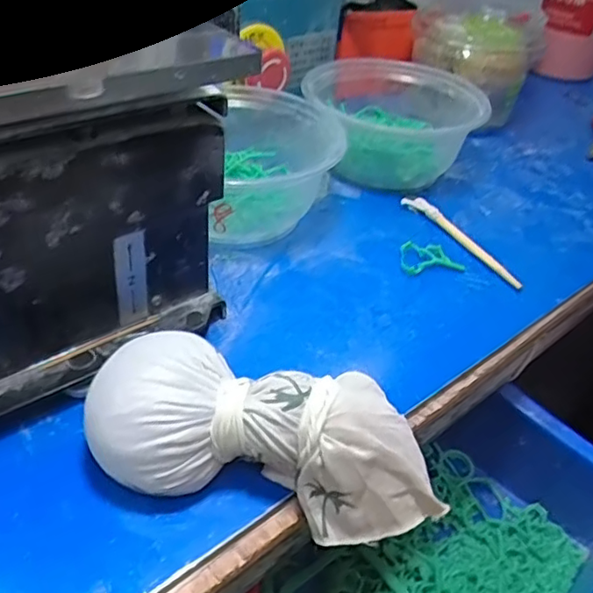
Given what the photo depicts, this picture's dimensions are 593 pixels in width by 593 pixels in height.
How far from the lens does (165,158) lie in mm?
245

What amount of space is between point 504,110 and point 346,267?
0.257 metres

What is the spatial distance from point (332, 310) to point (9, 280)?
0.168 meters

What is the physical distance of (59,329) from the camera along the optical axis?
0.263 metres

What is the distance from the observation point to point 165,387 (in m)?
0.223

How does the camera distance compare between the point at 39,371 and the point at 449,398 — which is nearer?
the point at 39,371

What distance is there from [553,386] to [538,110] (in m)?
0.427

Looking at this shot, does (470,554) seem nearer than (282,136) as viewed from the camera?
Yes

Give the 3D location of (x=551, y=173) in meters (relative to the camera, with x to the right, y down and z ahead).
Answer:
(0.210, -0.101, 0.490)

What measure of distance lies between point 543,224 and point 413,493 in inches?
10.33

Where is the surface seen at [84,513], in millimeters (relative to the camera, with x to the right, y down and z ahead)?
(-83, 85, 232)

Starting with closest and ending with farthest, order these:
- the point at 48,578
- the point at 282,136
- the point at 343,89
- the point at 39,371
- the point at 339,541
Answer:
the point at 48,578 < the point at 339,541 < the point at 39,371 < the point at 282,136 < the point at 343,89

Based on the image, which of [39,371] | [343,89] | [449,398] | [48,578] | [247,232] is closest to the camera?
[48,578]

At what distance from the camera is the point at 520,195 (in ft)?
1.496

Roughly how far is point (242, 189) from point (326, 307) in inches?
3.72

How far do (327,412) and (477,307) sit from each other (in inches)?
6.20

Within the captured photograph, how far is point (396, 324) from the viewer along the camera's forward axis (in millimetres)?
332

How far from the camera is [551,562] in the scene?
1.237ft

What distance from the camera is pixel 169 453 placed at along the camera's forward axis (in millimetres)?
222

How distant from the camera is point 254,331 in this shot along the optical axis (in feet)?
1.043

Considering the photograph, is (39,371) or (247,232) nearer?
(39,371)

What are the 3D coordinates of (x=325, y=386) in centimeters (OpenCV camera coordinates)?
(1.2, 3.5, 23.5)

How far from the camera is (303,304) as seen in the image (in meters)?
0.335
